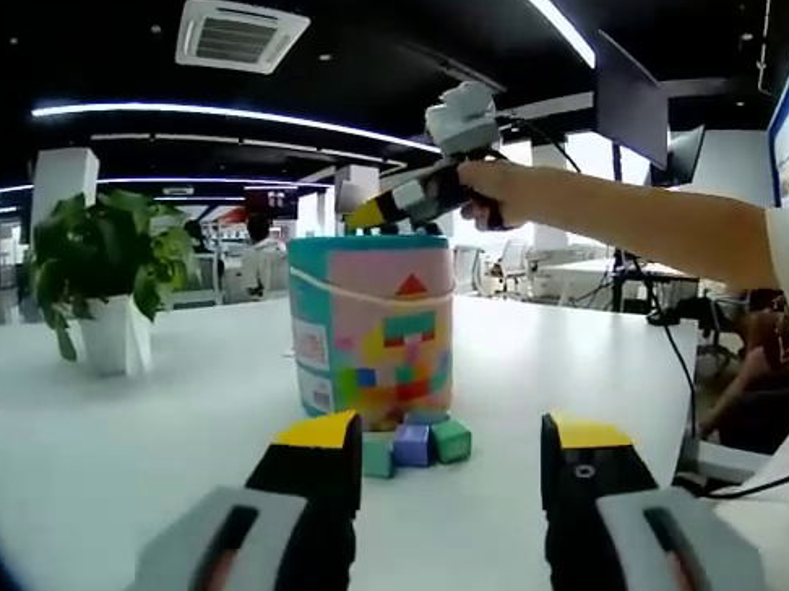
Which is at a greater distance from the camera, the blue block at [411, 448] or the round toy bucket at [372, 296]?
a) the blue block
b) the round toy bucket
b
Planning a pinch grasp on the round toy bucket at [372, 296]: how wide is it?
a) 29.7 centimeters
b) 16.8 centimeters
b
